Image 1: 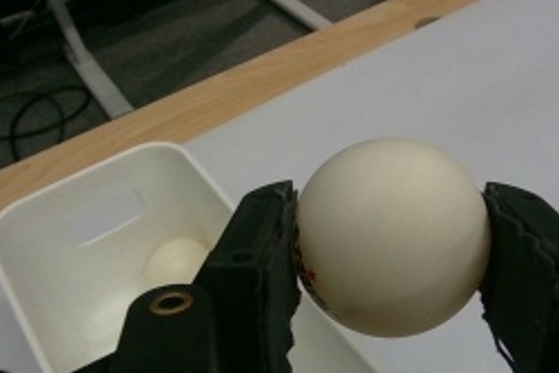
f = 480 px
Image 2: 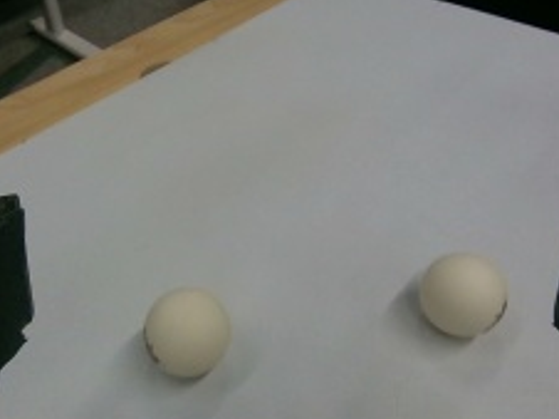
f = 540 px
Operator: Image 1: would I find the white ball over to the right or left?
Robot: right
